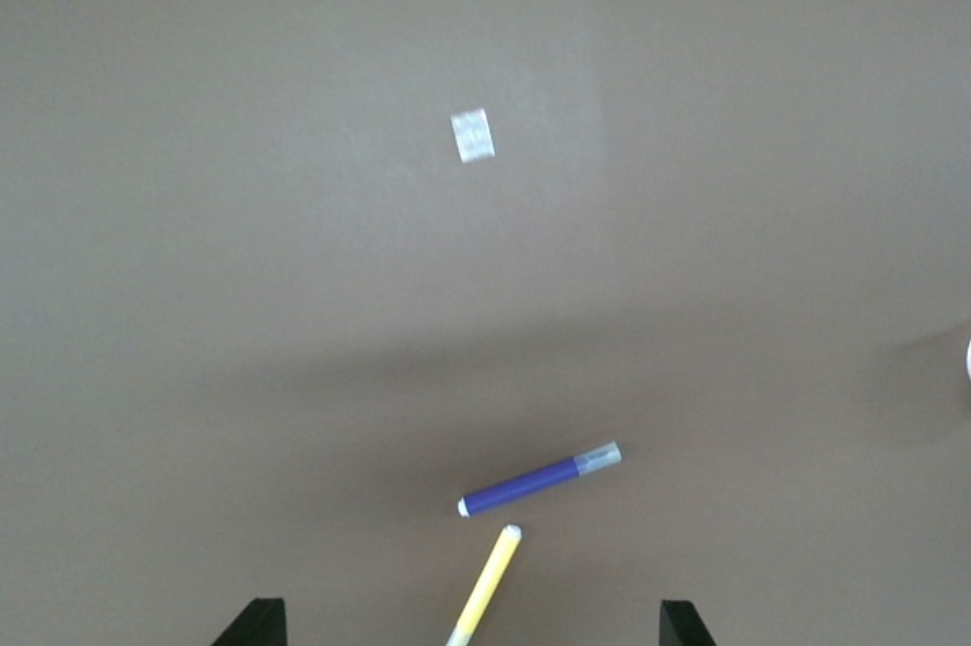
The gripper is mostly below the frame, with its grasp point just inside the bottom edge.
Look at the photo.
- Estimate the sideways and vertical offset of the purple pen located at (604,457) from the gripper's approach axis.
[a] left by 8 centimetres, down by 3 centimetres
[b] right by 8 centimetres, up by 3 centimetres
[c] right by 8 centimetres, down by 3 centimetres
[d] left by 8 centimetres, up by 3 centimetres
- c
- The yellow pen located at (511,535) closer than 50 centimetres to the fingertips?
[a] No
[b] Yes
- b
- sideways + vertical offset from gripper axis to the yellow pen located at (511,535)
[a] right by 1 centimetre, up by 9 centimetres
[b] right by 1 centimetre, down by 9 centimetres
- b
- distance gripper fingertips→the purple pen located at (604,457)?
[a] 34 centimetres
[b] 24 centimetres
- a
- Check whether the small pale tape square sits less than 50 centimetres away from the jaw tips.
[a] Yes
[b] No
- a
